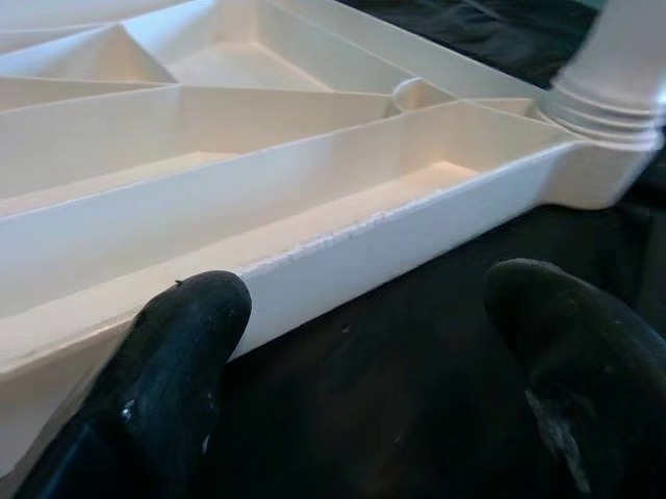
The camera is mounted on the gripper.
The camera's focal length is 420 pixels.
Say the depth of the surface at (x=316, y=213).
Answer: Roughly 18.5 cm.
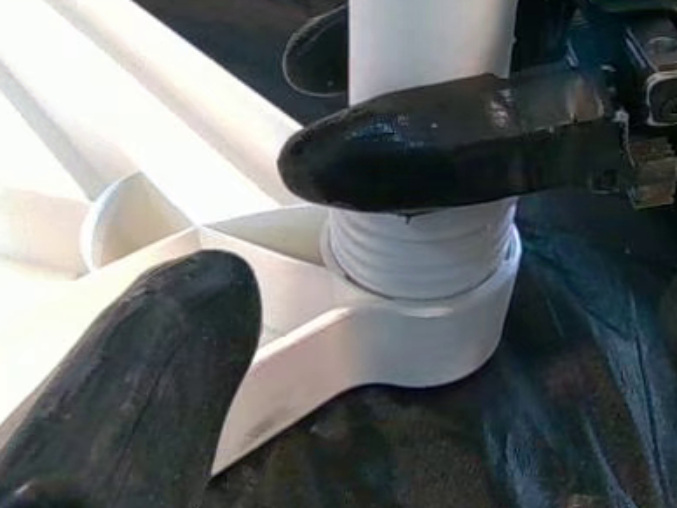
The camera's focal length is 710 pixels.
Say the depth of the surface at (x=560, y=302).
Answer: Roughly 22.1 cm.
